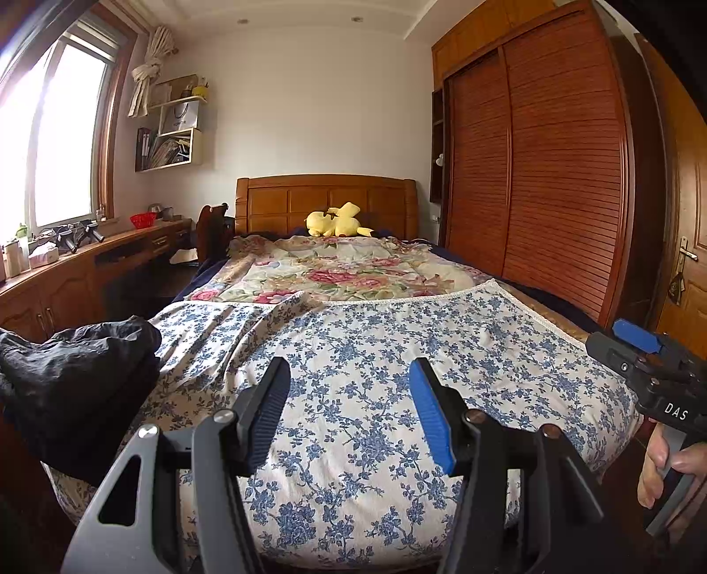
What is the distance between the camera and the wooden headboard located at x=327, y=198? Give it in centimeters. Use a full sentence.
In camera coordinates, the wooden headboard located at x=327, y=198 has a depth of 197.2 centimeters.
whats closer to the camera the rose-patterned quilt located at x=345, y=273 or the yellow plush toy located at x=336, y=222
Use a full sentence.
Between the rose-patterned quilt located at x=345, y=273 and the yellow plush toy located at x=336, y=222, the one closer to the camera is the rose-patterned quilt.
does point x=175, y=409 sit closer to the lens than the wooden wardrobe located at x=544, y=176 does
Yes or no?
yes
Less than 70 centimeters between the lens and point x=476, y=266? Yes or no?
no
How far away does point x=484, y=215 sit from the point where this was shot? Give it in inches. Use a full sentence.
Measured from the camera, point x=484, y=215 is 54.3 inches away.
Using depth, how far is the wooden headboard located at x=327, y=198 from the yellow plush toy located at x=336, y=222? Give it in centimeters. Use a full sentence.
The distance of the wooden headboard located at x=327, y=198 from the yellow plush toy located at x=336, y=222 is about 26.2 centimeters.
